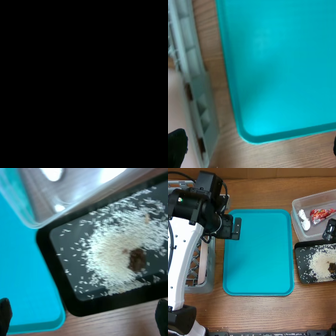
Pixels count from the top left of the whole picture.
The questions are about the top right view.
**Question:** Along the approach axis, how far is the plate at (173, 101) ahead of the jaws?
**Answer:** 0.089 meters.

**Question:** What translation of the gripper, in its own frame, lands the fingertips on the rack at (185, 58)?
**Answer:** Left by 0.112 meters, up by 0.005 meters, forward by 0.149 meters.

**Question:** From the wrist camera view, is the plate at (173, 101) on the gripper's left side? Return a boolean.
**Answer:** True

